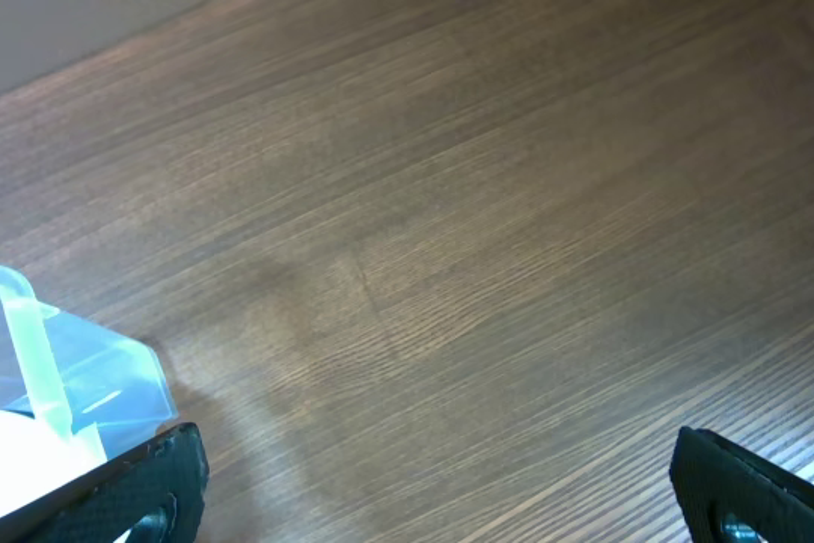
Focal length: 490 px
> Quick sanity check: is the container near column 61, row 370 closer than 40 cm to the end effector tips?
yep
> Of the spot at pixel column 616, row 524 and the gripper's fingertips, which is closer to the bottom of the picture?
the spot at pixel column 616, row 524
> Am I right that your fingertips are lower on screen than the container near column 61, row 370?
yep
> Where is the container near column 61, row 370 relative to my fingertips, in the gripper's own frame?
20.0 cm left / 7.8 cm down / 13.0 cm forward
